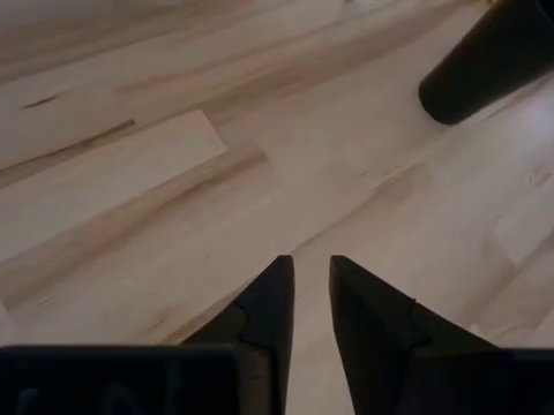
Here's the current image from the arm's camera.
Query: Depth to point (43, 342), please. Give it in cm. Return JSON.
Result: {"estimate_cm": 22.5}
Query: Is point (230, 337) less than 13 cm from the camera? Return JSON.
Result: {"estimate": true}
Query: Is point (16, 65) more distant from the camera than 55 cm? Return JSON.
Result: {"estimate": false}
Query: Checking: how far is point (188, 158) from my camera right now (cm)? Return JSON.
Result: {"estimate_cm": 28.7}
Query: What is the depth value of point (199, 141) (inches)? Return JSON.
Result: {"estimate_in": 11.6}
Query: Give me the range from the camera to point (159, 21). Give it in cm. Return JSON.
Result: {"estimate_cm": 31.2}
